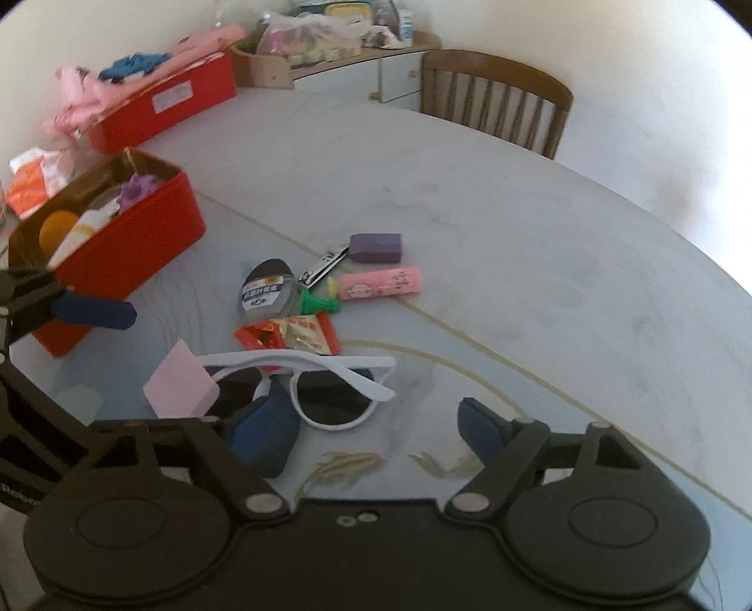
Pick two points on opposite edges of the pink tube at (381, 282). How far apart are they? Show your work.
Actual size ≈ 5.4 cm
Opposite edges: (337, 287), (421, 278)
Apparent size = sqrt((421 - 337)^2 + (287 - 278)^2) = 84 px
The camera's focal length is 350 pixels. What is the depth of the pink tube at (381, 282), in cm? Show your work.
Distance from the camera = focal length * actual size / apparent size = 350 * 5.4 / 84 = 22.5 cm
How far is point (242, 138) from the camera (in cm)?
40.8
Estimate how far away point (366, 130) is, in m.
0.395
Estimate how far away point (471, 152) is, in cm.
35.7
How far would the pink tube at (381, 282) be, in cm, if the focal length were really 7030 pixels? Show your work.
Distance from the camera = focal length * actual size / apparent size = 7030 * 5.4 / 84 = 451.9 cm
